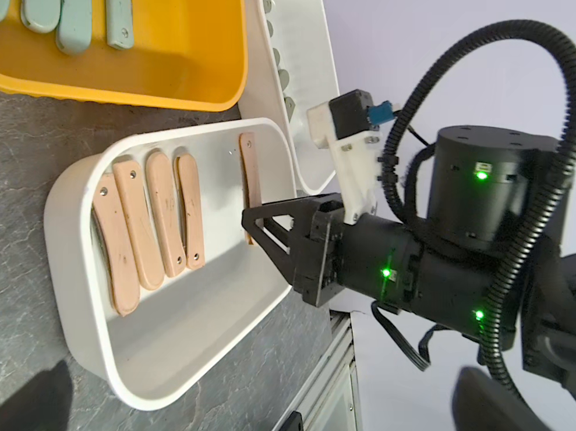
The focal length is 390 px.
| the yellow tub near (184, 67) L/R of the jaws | left |
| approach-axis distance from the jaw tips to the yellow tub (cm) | 30.0 |
